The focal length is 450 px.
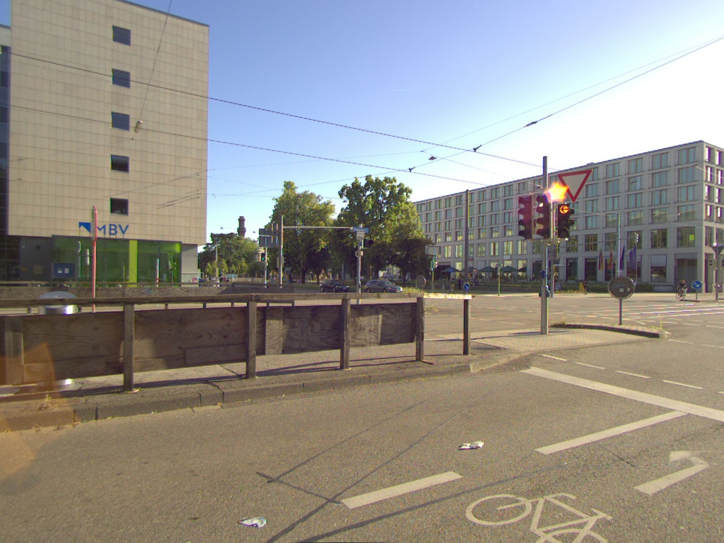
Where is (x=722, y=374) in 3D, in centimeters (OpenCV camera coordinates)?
(562, 156, 721)

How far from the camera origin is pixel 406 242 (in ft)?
198

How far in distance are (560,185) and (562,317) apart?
6.80 meters

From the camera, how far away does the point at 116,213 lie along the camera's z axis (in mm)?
34847

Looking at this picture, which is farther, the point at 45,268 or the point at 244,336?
the point at 45,268

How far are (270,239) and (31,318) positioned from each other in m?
30.8

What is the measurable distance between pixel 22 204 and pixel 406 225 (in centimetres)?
4126

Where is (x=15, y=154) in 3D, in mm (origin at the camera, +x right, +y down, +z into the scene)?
(-25168, -8180, 31280)

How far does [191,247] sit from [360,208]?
32.5m

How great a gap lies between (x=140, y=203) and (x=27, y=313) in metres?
35.1

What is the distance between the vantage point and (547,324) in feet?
44.2

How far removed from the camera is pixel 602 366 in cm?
771

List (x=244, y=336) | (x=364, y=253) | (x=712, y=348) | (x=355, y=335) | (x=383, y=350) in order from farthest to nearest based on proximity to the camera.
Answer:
(x=364, y=253)
(x=712, y=348)
(x=383, y=350)
(x=355, y=335)
(x=244, y=336)

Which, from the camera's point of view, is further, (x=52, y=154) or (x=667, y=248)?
(x=667, y=248)

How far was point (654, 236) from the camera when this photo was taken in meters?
77.2

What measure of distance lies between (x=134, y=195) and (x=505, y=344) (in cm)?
3459

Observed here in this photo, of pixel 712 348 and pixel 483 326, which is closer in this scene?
pixel 712 348

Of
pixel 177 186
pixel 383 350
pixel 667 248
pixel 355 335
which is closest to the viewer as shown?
pixel 355 335

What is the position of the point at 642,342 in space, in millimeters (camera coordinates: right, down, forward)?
(6221, 1525, 10205)

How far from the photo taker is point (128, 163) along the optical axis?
116 ft

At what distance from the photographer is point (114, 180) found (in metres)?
34.7

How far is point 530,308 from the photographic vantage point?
816 inches

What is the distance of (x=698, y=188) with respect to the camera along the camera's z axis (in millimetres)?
72271
